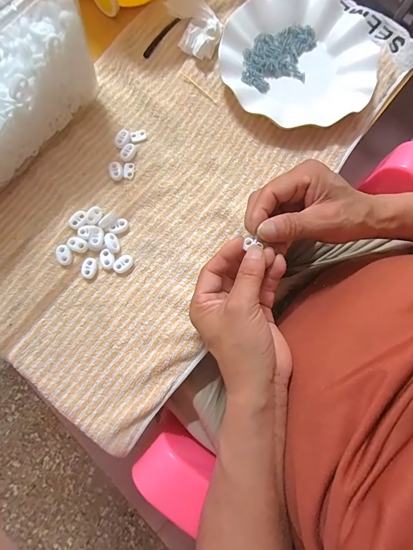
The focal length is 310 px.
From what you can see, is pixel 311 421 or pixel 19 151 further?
pixel 19 151

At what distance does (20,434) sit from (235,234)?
2.617 feet

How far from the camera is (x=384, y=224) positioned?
11.22 inches

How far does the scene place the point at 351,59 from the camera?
1.219 ft

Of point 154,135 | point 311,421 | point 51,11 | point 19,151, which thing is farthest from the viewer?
point 154,135

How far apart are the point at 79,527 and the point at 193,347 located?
0.73 meters

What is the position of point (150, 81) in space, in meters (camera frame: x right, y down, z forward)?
(-0.068, -0.234, 0.371)

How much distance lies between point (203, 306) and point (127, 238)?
12.8 cm

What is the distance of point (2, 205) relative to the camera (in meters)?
0.35

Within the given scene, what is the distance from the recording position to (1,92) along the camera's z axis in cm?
27.7

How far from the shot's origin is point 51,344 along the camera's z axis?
1.043 feet

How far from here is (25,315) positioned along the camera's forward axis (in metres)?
0.32

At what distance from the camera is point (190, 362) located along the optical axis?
1.034 feet

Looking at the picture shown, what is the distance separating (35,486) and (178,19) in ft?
3.25

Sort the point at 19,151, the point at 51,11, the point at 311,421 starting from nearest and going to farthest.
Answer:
the point at 311,421
the point at 51,11
the point at 19,151

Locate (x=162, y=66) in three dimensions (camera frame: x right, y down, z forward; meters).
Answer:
(-0.055, -0.259, 0.381)

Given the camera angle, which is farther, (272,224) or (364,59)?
(364,59)

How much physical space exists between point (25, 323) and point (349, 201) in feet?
1.11

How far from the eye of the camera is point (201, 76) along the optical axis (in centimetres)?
37.7

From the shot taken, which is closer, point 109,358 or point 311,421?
point 311,421

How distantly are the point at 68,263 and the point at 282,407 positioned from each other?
256 mm

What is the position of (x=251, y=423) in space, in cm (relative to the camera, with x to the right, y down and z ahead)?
(3.4, 11.3, 23.5)

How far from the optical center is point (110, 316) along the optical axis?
0.32 m
